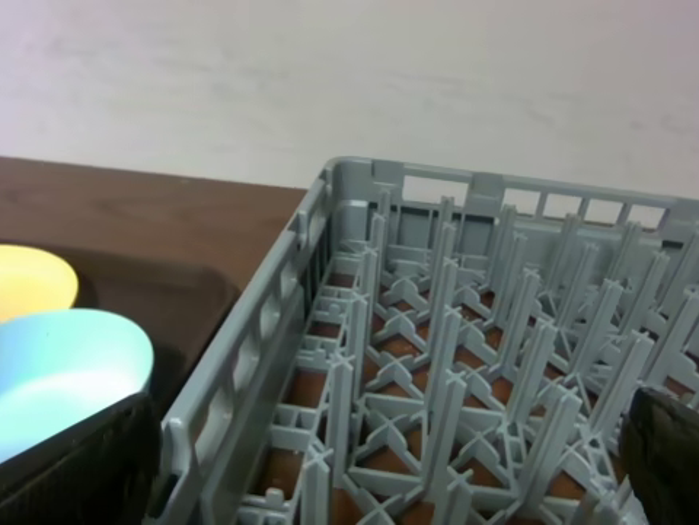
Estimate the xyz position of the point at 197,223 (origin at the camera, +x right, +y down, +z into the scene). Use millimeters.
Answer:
(-163, -42, 522)

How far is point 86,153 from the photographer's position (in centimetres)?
62.4

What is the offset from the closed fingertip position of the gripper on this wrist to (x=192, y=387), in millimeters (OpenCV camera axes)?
(-69, 16, 100)

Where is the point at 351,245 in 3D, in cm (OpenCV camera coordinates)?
(0.3, -1.6, 46.3)

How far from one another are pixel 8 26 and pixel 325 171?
1.428 ft

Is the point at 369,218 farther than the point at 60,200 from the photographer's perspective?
No

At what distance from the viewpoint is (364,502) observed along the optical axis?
0.243m

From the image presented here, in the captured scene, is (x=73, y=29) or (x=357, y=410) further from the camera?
(x=73, y=29)

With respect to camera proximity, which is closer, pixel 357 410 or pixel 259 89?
pixel 357 410

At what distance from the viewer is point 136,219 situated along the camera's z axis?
1.712ft

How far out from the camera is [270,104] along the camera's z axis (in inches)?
22.07

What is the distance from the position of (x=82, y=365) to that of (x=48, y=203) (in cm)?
31.2

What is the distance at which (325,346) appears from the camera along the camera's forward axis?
13.72 inches

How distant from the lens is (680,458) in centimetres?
7.0

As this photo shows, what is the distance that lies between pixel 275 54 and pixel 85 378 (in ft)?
1.276

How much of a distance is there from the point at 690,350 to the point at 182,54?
58.6 cm

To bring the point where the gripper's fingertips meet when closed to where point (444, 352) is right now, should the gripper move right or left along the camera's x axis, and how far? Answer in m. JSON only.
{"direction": "right", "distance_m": 0.048}

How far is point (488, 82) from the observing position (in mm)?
525

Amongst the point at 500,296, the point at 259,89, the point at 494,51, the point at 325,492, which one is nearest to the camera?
the point at 325,492

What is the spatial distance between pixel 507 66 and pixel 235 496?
495 millimetres

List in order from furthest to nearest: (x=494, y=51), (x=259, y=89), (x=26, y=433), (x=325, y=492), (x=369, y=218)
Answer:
(x=259, y=89), (x=494, y=51), (x=369, y=218), (x=26, y=433), (x=325, y=492)

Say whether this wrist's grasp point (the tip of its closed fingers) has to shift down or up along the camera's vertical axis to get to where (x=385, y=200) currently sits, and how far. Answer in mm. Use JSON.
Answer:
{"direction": "up", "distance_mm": 93}

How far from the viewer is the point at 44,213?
20.37 inches

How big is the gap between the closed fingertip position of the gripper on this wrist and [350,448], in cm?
19.0

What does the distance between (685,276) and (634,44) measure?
266 mm

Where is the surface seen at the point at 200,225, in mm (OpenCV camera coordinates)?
(-159, -40, 518)

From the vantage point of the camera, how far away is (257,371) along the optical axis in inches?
10.16
